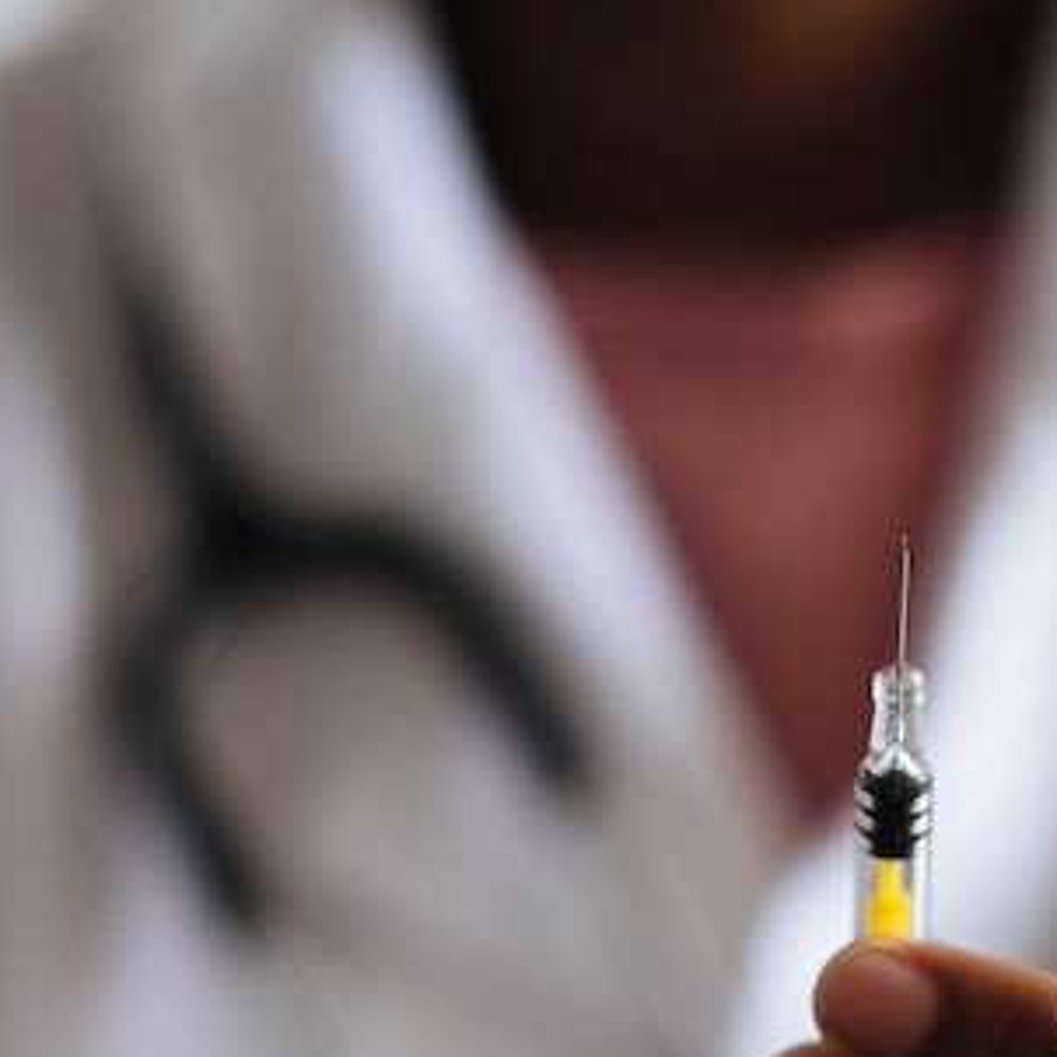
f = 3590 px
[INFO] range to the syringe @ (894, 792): 38.4 centimeters
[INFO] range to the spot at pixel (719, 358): 66.3 centimeters
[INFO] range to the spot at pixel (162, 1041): 61.9 centimeters
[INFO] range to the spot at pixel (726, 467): 65.8 centimeters
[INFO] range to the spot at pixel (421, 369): 63.6 centimeters
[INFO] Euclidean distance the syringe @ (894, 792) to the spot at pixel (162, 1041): 27.2 centimeters
